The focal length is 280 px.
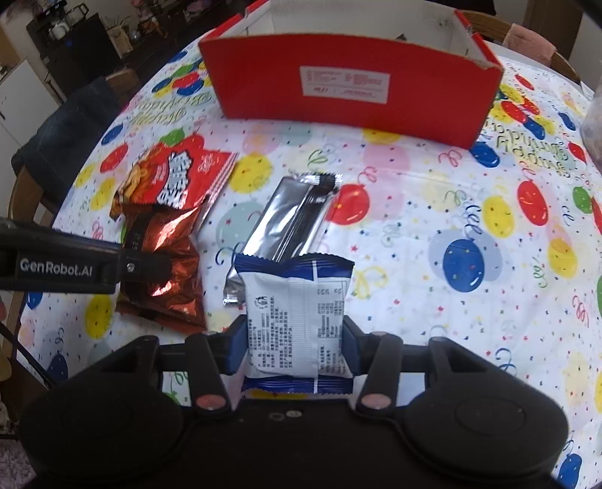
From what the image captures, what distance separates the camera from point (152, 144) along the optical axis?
0.30 metres

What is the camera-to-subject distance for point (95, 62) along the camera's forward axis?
4.404 feet

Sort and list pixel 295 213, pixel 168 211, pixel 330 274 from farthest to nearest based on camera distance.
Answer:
1. pixel 295 213
2. pixel 168 211
3. pixel 330 274

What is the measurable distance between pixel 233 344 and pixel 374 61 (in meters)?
0.23

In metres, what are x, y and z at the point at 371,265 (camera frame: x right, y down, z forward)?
(0.057, 0.006, 0.204)

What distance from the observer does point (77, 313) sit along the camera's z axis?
0.22m

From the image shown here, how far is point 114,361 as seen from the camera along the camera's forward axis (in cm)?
6.8

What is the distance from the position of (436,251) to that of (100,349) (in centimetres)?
30.1

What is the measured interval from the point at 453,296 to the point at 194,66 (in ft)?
1.69

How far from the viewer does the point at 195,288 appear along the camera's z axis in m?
0.18

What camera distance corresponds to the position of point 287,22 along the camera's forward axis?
0.32m

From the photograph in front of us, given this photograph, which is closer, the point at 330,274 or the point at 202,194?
the point at 330,274

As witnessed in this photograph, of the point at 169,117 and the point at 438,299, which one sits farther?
the point at 169,117

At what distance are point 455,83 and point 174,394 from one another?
1.110ft

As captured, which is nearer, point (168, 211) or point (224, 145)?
point (168, 211)

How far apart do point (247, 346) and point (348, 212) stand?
13.9cm

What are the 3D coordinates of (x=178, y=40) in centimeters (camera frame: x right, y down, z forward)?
(-129.4, -238.9, 220.6)

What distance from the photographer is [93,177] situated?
0.30 meters

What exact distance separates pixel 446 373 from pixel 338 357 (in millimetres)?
74

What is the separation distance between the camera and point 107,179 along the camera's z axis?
0.959ft

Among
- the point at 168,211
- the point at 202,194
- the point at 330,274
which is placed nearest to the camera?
the point at 330,274

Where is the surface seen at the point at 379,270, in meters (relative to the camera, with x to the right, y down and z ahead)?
(0.063, 0.011, 0.201)

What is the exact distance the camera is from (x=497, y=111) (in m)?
0.26
